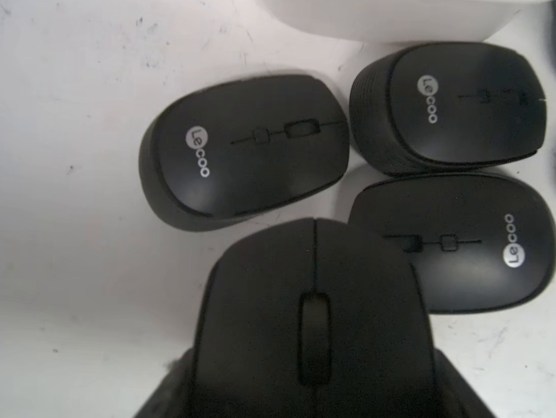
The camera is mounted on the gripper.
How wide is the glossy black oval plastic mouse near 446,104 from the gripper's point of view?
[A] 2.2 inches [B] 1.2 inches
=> [A] 2.2 inches
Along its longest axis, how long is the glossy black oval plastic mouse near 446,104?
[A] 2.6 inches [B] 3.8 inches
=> [B] 3.8 inches
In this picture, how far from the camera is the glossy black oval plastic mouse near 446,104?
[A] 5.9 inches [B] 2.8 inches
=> [A] 5.9 inches
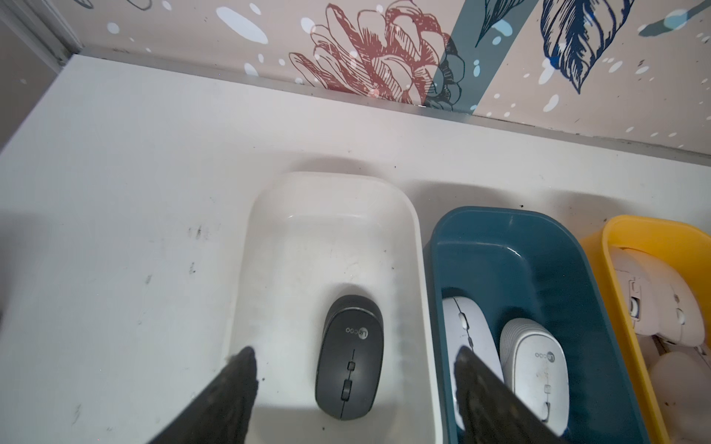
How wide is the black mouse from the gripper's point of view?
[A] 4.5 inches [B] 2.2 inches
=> [B] 2.2 inches
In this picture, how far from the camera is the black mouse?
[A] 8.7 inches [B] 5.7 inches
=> [A] 8.7 inches
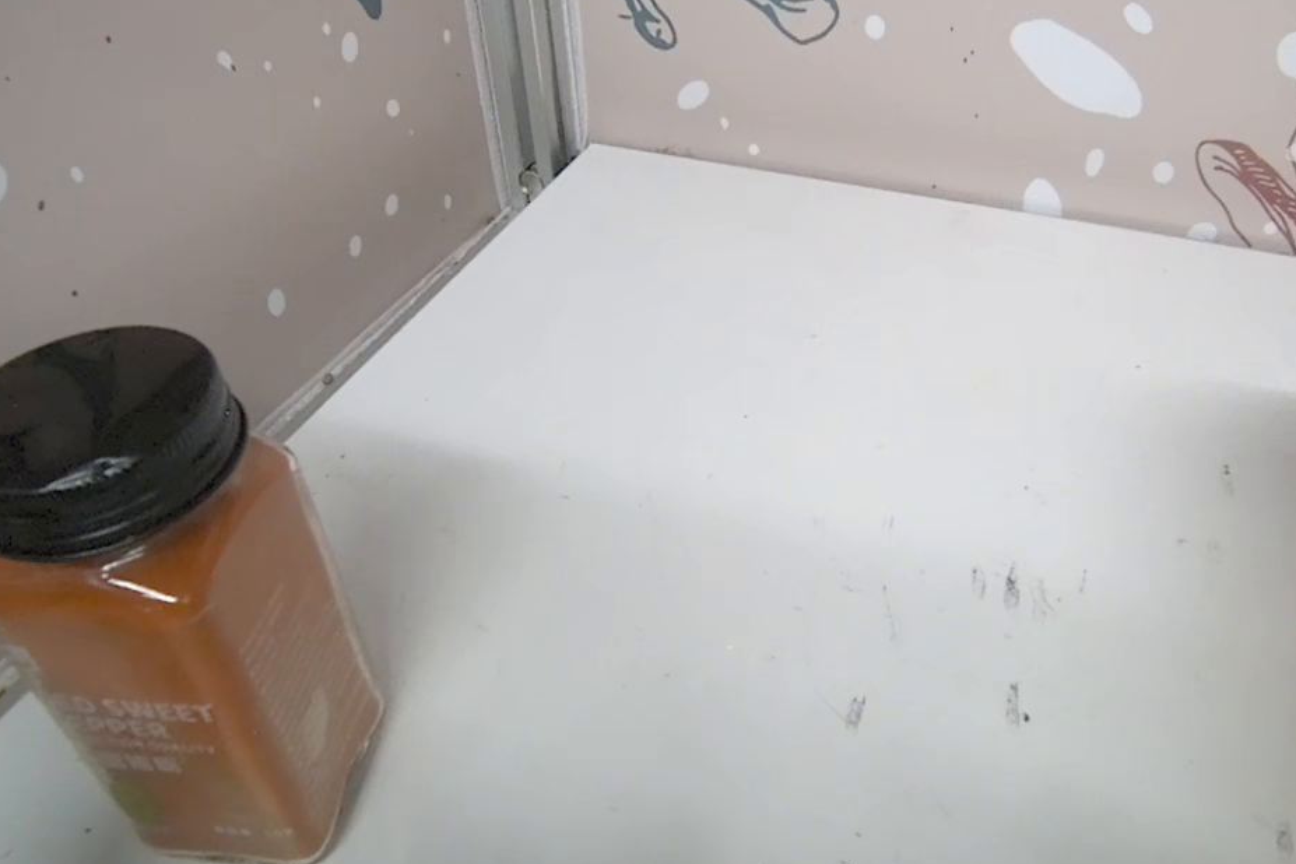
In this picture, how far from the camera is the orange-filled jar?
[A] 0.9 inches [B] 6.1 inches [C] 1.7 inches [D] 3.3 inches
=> [B] 6.1 inches
